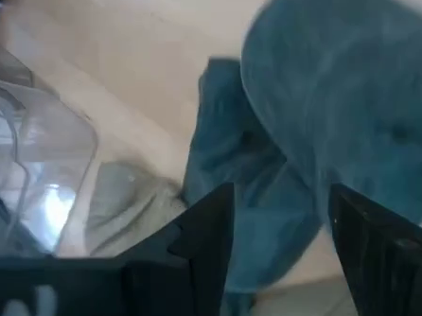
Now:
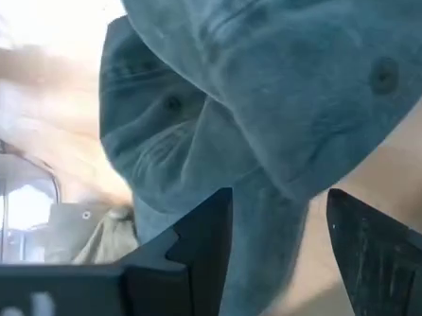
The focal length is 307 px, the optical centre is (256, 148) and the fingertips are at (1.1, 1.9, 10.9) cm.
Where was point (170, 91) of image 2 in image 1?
[248, 129]
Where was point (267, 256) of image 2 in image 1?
[289, 256]
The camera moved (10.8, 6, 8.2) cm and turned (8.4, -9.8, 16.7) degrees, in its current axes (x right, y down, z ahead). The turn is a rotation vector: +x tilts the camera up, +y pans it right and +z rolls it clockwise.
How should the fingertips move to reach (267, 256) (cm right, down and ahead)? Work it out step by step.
In image 1: (289, 256)
Lens distortion: small
With the camera's turn undone = (289, 256) rotated by (-8.4, 9.8, -16.7) degrees = (388, 291)
Disparity in x = 388 - 267 = 121 px
Pixels from centre = 388 - 256 = 132 px
Depth = (focal length · move right - pixels from centre · move ahead) / disparity = (307 · 10.8 - 132 · 8.2) / 121 = (3315.6 - 1082.4) / 121 = 2233.2 / 121 = 18.5 cm
Right of the camera = (x - centre x) · depth / focal length = (267 - 256) · 18.5 / 307 = 0.7 cm
Down from the camera = (y - centre y) · depth / focal length = (256 - 148) · 18.5 / 307 = 6.5 cm
From the fingertips = (right, down, depth) - fingertips = (0.7, 6.5, 18.5) - (1.1, 1.9, 10.9) = (-0.4, 4.6, 7.6) cm
Would closing now pinch that exact spot? no
